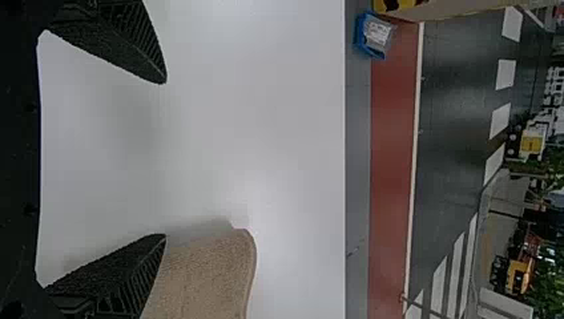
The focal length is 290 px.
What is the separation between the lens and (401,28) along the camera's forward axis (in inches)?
91.95

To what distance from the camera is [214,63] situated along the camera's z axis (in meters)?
0.291

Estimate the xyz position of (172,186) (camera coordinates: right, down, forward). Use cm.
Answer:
(-10.6, 2.8, 27.9)

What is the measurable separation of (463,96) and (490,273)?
5441mm

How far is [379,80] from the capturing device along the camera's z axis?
85.85 inches

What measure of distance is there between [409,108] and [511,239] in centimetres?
858.4

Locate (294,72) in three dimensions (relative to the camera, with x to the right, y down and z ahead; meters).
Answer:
(0.016, -0.111, 0.371)

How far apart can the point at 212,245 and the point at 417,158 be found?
3.005 meters

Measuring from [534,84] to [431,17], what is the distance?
9868 mm

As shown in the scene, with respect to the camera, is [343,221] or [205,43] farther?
[343,221]

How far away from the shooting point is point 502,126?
641.4 centimetres

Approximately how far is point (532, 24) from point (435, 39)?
23.707ft

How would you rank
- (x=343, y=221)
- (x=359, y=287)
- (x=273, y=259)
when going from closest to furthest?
(x=273, y=259) → (x=343, y=221) → (x=359, y=287)

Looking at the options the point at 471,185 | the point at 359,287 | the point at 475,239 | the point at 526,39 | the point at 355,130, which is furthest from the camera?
the point at 526,39

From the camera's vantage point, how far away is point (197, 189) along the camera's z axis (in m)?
0.298

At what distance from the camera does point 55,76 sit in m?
0.205

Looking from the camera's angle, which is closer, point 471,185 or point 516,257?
point 471,185

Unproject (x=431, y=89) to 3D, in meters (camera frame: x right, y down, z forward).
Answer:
(1.561, -0.717, 2.990)

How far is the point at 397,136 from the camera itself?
99.27 inches

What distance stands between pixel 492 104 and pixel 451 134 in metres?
2.474

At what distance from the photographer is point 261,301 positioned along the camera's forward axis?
15.18 inches

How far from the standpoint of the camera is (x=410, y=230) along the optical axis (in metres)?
3.052

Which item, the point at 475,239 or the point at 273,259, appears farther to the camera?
the point at 475,239
